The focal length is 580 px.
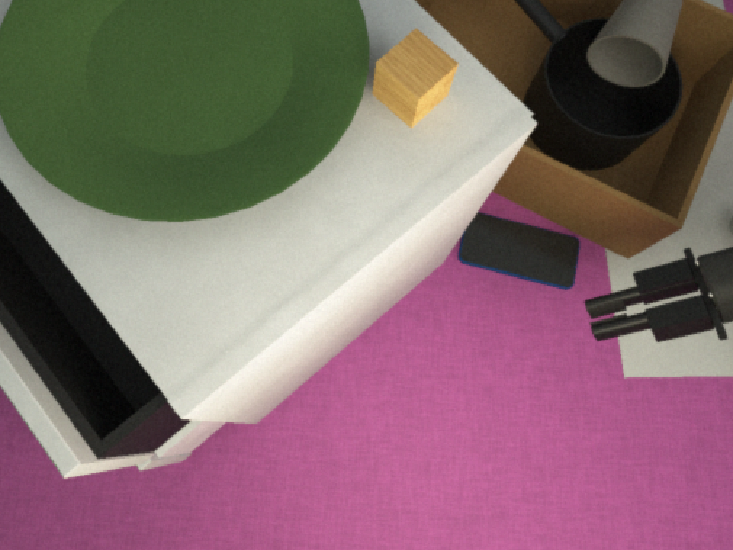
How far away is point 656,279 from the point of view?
20.99 inches

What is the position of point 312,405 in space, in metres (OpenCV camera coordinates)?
(-0.063, 0.153, 0.689)

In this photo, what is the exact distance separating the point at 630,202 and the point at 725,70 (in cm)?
25.5

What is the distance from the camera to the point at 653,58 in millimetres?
707

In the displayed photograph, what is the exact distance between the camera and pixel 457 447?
68.7 centimetres

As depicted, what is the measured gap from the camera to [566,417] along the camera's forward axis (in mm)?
703

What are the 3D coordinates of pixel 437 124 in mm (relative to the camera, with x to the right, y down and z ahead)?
(49, -103, 397)

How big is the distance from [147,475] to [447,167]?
1.644 ft

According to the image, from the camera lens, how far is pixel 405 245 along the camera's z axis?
419 millimetres

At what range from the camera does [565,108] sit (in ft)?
2.628

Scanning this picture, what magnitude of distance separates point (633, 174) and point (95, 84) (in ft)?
2.207

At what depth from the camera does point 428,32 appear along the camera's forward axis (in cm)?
41.6

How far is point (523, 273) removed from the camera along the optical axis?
73.6 centimetres

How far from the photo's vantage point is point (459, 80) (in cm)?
40.7

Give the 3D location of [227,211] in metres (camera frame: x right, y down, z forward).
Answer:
(-0.085, -0.039, 0.351)
